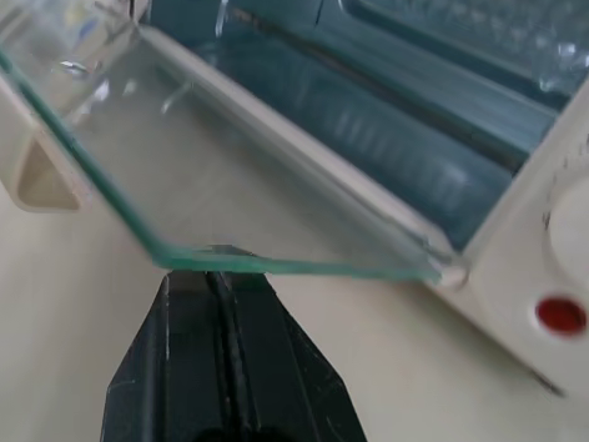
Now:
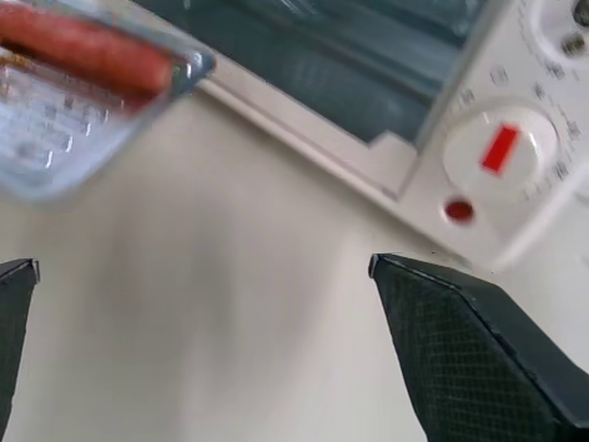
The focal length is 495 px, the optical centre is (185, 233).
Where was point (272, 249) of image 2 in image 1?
hidden
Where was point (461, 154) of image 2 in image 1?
[577, 228]
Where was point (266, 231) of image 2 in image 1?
hidden
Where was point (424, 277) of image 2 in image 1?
on the gripper
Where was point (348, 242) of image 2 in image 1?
[385, 337]
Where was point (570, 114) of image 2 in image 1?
out of view
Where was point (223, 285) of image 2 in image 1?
hidden
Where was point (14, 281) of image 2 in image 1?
on the gripper
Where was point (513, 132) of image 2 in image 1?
out of view
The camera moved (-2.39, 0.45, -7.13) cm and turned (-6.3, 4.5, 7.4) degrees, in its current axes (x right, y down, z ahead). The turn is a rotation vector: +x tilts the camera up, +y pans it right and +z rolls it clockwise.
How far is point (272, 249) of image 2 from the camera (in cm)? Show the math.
Same point in image 1: hidden, so can't triangulate
Estimated depth ≈ 26.2 cm
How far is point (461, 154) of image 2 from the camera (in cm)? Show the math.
Same point in image 1: (577, 228)
Lens distortion: too large to triangulate
Estimated depth ≈ 21.3 cm
